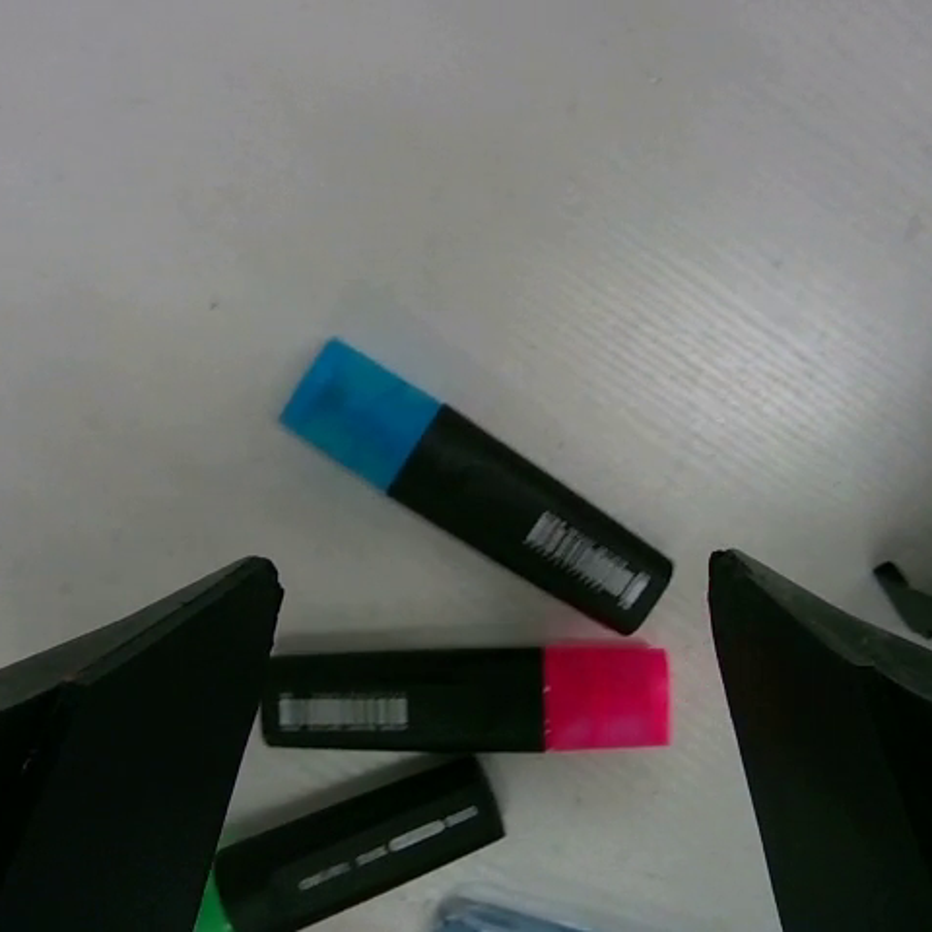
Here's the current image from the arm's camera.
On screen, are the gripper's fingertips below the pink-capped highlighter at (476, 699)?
no

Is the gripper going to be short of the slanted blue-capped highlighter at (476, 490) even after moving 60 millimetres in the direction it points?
no

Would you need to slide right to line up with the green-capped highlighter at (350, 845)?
no

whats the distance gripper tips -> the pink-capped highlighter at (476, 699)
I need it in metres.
0.059

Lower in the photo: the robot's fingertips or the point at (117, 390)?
the robot's fingertips

